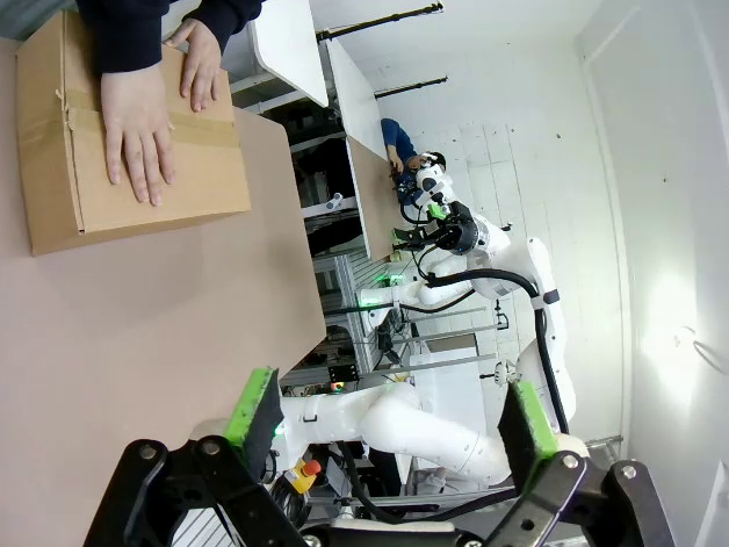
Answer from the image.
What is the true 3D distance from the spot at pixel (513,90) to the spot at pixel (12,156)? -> roughly 3.479 m
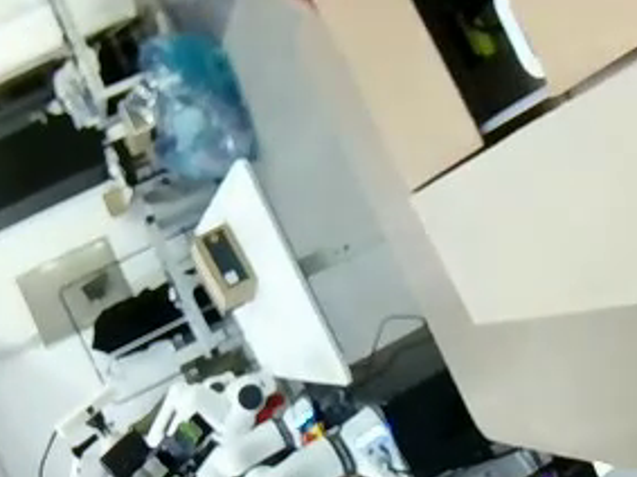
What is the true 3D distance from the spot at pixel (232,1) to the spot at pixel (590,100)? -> roughly 3.417 m
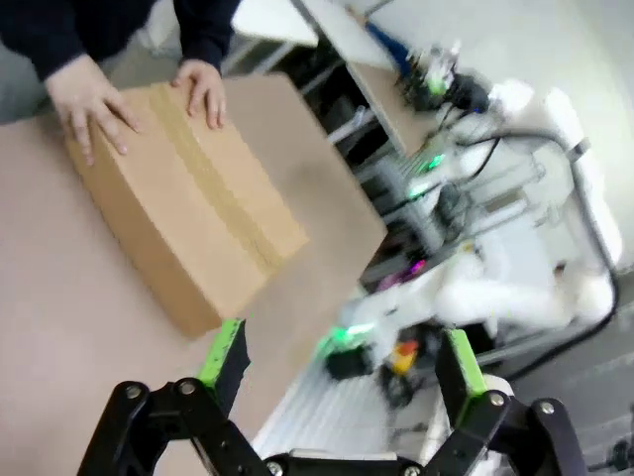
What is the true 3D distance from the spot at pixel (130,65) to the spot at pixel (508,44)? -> roughly 2.956 m
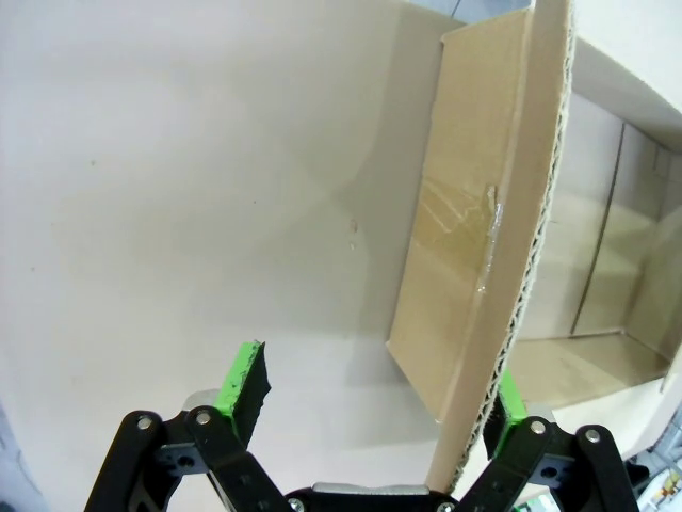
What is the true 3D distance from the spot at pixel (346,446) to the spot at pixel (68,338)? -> roughly 0.272 m
